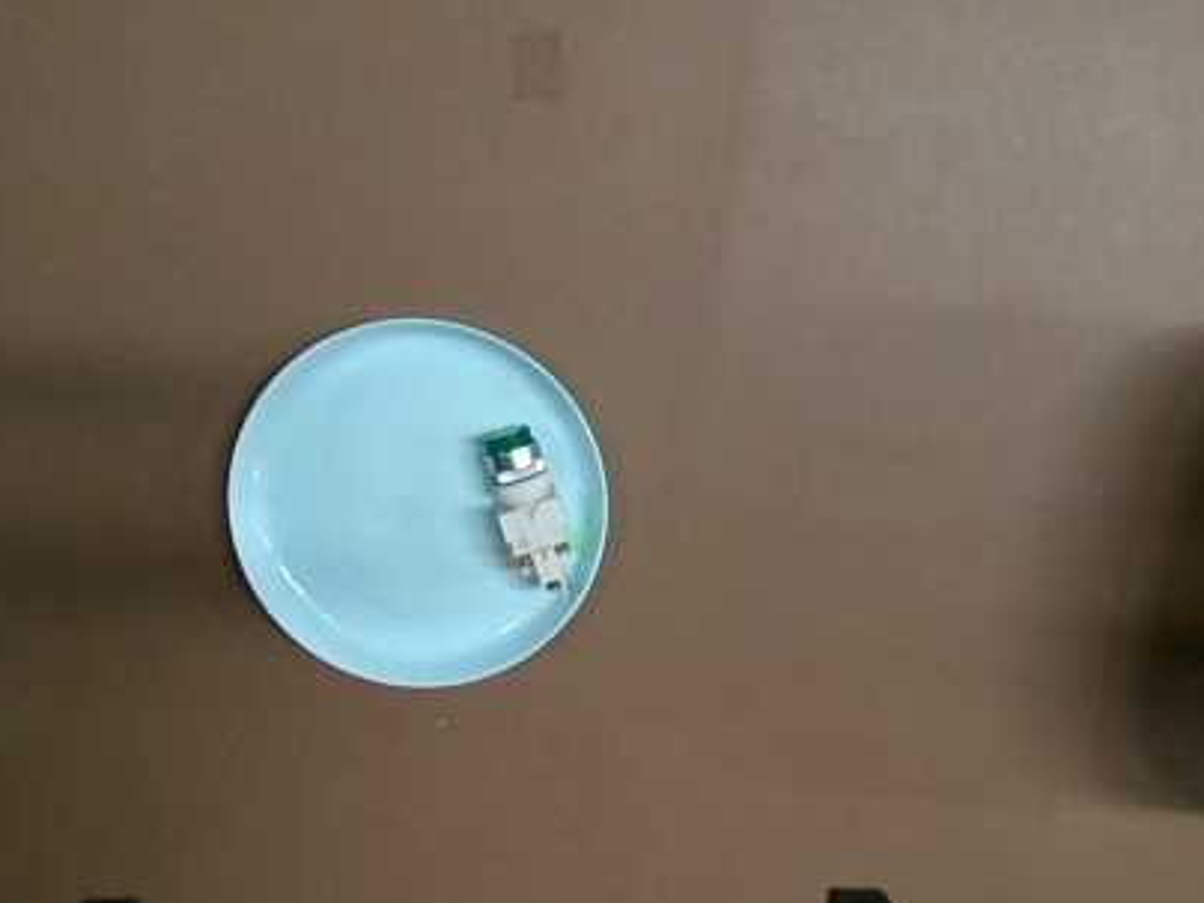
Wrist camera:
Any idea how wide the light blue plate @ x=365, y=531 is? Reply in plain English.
Probably around 18.4 cm.
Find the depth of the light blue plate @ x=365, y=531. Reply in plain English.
Somewhere near 57.7 cm.
